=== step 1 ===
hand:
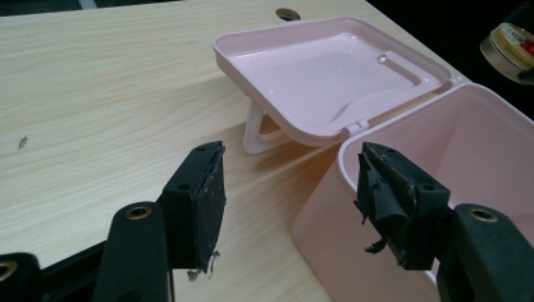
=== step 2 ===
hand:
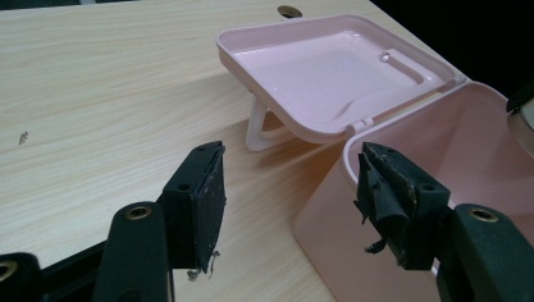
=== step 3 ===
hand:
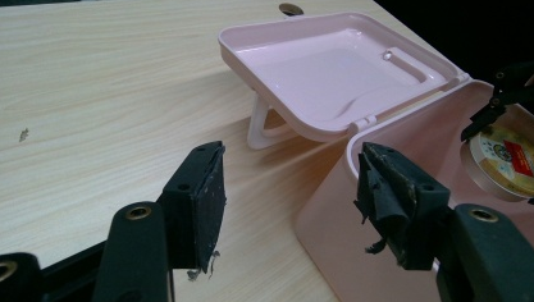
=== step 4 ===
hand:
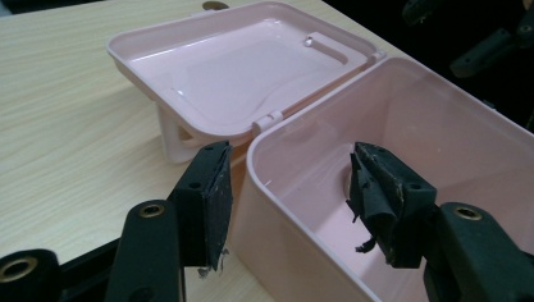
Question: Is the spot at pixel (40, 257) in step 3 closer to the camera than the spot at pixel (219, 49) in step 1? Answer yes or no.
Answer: yes

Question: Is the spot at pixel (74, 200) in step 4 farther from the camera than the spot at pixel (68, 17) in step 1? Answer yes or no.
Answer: no

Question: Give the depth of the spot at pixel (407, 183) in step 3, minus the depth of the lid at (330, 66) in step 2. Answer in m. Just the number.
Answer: -0.224

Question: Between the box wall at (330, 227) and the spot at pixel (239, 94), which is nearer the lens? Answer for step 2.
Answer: box wall at (330, 227)

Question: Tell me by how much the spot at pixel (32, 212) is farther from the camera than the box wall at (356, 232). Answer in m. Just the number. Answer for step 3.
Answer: 0.037

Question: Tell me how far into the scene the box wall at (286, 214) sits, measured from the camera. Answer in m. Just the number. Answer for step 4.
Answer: 0.137

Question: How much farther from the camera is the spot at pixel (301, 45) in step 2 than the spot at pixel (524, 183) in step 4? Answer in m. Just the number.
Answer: 0.088

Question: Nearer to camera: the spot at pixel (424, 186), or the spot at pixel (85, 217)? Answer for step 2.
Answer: spot at pixel (424, 186)

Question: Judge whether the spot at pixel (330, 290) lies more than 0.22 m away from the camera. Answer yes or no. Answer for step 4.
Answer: no

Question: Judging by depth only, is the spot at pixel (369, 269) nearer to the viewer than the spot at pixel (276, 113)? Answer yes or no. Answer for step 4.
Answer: no

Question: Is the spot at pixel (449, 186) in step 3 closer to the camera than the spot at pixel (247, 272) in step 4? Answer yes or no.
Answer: no

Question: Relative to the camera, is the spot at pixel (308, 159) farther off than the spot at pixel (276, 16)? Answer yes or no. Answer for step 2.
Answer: no

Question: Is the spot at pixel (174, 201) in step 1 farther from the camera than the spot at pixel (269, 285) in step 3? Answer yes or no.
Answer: no

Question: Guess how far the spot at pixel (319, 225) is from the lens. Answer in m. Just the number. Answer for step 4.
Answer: 0.275

